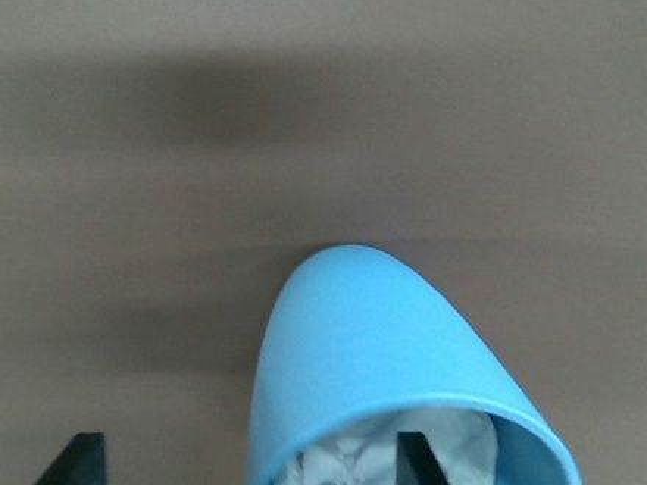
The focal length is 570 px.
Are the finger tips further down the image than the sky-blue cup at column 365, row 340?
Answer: Yes.
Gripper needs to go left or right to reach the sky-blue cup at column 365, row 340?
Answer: Right, I think.
